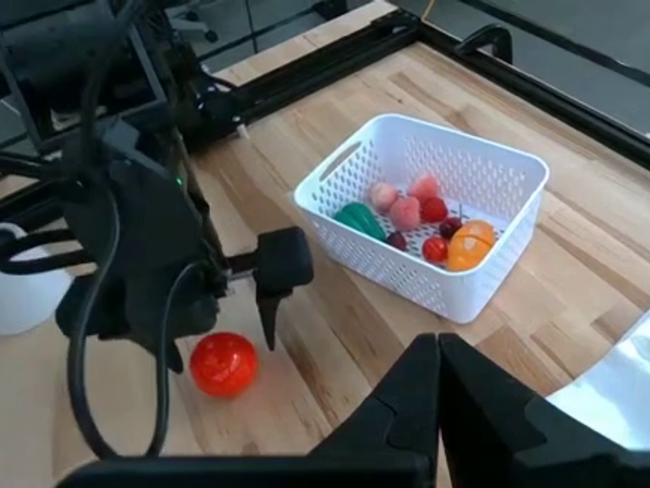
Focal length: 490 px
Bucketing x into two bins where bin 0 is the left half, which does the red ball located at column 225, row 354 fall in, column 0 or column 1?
column 0
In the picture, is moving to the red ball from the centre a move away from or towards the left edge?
towards
